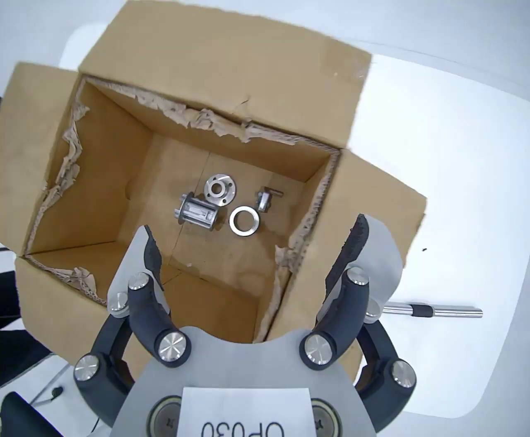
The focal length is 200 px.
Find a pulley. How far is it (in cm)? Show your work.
Location: (196, 213)
Opposite edges: (180, 206), (215, 220)
Size in pixels = sqrt((215 - 180)^2 + (220 - 206)^2) = 38 px
Physical size: about 5.9 cm
Distance from the camera = focal length * physical size / size in pixels = 200 * 5.9 / 38 = 31.1 cm
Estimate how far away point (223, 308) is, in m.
0.278
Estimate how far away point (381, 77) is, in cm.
33.3
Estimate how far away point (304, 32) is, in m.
0.197
